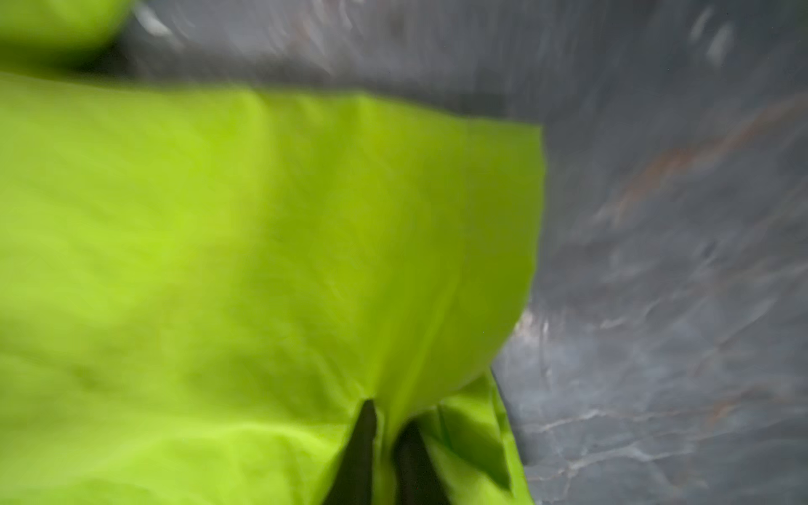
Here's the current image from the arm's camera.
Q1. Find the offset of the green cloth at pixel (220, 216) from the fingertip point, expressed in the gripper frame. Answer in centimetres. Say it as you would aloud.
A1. left by six centimetres, up by five centimetres, forward by three centimetres

